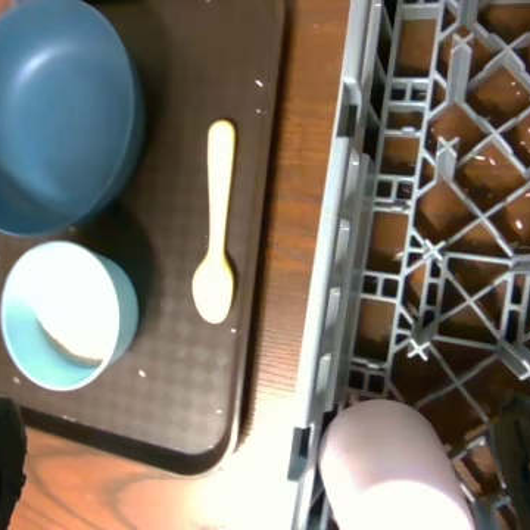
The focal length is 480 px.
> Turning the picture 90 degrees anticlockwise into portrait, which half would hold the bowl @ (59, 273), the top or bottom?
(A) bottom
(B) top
A
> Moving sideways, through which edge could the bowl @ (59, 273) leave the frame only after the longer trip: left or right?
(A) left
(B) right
B
